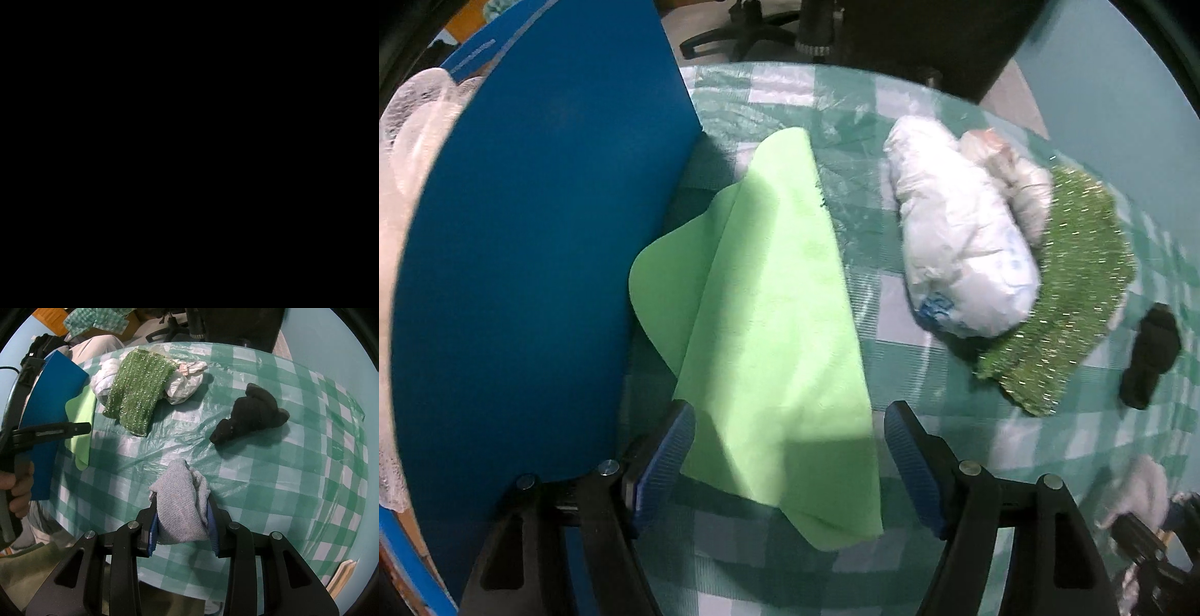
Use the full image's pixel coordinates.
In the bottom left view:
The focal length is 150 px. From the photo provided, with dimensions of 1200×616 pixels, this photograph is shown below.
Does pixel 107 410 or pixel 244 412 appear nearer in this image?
pixel 244 412

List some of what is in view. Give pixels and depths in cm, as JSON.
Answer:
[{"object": "green cloth", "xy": [82, 409], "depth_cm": 22.2}]

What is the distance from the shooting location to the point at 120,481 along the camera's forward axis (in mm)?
186

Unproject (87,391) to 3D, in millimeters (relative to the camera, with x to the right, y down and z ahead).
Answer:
(-196, -144, 226)

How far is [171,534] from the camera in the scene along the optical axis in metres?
0.089

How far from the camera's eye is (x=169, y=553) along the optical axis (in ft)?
0.529

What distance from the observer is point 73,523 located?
19.9 cm

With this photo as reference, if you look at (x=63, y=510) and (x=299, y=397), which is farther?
(x=63, y=510)

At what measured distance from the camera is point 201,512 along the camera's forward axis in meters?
0.102

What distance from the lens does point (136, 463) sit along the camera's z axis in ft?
0.602

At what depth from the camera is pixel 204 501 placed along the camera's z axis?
0.109 metres

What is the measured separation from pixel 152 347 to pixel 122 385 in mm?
63

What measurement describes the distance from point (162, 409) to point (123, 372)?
0.075 meters

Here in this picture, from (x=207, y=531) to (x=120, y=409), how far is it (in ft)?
0.590

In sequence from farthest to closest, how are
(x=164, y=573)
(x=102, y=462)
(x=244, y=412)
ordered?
(x=102, y=462)
(x=164, y=573)
(x=244, y=412)

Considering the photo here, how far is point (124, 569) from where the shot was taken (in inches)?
1.77

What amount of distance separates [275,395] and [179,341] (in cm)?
135.2

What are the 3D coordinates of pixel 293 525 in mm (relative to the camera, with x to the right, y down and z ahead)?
(137, 80, 134)
